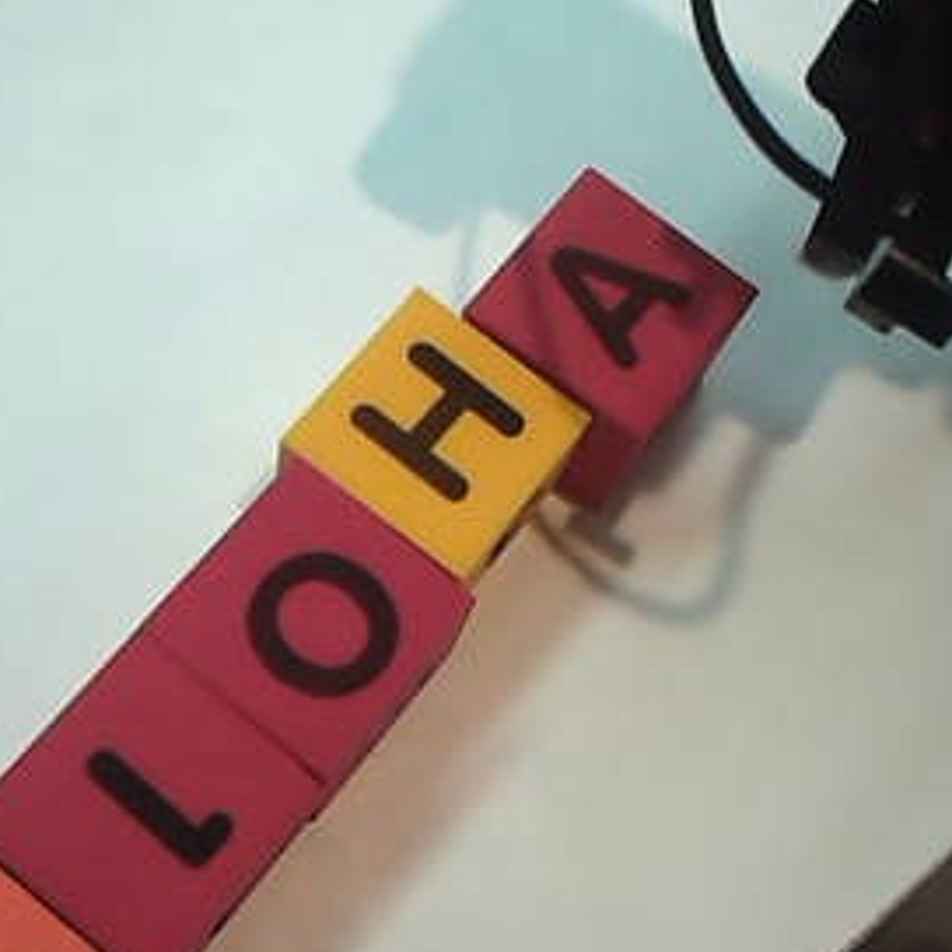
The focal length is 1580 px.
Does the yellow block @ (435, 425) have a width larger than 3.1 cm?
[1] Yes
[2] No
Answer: 1
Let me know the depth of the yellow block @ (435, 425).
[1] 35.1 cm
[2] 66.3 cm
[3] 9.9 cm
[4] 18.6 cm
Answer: 1
